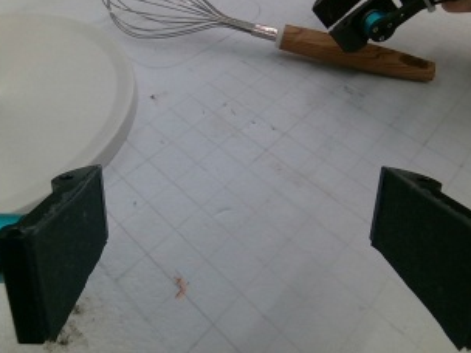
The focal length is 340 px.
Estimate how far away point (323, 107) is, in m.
0.240
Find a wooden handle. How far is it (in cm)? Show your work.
Location: (375, 59)
Opposite edges: (282, 36), (433, 74)
Apparent size = √((433 - 282)² + (74 - 36)²) = 156 px
True size ≈ 11.6 cm
Depth = focal length × true size / apparent size = 340 × 11.6 / 156 = 25.3 cm
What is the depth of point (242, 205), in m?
0.192
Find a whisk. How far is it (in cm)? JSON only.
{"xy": [161, 11], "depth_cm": 31.4}
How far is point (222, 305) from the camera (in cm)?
15.9
